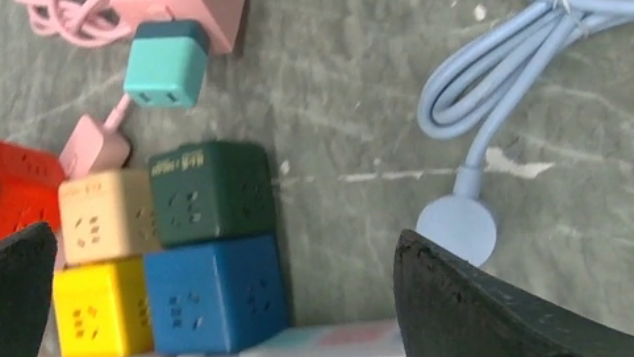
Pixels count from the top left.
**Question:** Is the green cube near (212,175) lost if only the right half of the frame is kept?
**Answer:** Yes.

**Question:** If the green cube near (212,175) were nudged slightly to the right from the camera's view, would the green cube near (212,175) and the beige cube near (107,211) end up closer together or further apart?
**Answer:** Further apart.

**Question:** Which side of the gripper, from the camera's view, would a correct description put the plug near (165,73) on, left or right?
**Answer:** Left.

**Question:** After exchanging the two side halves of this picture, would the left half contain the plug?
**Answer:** No.

